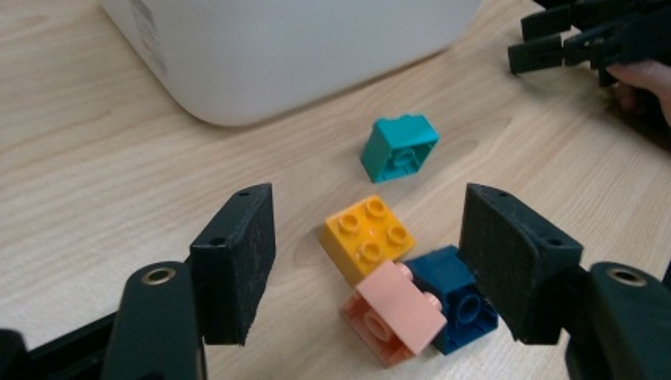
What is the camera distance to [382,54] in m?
0.22

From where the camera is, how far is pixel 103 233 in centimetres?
14.9

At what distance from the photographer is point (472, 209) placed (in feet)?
0.32

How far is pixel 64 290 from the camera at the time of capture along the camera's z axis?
134mm

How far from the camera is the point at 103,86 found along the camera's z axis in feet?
0.64

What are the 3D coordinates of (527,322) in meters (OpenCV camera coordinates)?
(0.041, 0.028, 0.073)

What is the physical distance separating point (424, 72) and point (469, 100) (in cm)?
4.2

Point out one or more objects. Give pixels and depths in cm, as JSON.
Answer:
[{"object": "orange brick", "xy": [364, 236], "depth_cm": 15.5}, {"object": "pink brick", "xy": [394, 311], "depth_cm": 12.5}, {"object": "dark blue brick", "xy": [454, 306], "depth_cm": 14.2}, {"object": "teal brick", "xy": [399, 146], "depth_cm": 17.5}]

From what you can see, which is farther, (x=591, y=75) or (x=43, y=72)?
(x=591, y=75)

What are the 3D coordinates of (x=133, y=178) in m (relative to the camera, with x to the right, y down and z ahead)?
(-0.099, -0.006, 0.167)

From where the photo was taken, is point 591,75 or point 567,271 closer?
point 567,271

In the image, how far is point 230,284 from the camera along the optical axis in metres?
0.07

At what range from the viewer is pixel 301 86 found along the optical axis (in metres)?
0.19

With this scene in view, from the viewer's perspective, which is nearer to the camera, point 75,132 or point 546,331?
point 546,331

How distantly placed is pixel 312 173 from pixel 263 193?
9.8 cm

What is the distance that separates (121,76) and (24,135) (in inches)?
2.32

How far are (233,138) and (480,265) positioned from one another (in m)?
0.15

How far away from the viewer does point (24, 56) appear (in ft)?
0.64
